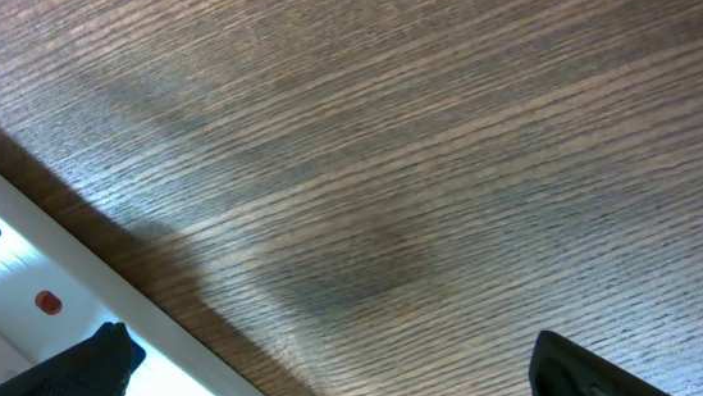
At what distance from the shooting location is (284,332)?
133 mm

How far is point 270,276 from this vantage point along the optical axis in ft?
0.432

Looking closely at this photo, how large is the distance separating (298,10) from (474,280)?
99 millimetres

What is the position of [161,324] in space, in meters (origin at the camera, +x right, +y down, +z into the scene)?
(-0.058, 0.039, 0.124)

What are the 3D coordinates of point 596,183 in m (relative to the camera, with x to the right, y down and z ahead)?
(0.073, -0.004, 0.128)

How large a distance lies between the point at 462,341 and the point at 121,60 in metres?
0.140

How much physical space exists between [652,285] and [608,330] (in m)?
0.019

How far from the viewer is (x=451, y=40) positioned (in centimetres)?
12.5

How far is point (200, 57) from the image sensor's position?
12.7 centimetres

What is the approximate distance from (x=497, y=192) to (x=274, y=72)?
0.078 m

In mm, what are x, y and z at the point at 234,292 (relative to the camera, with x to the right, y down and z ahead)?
(-38, 31, 132)

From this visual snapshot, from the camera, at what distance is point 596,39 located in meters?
0.125

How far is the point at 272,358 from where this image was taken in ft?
0.439

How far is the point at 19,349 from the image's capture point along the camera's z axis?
10.3cm

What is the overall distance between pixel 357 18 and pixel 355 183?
0.164 feet

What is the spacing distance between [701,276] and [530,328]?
53mm

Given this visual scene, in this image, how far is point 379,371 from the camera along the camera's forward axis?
134 millimetres

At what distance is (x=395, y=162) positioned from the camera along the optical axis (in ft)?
0.421
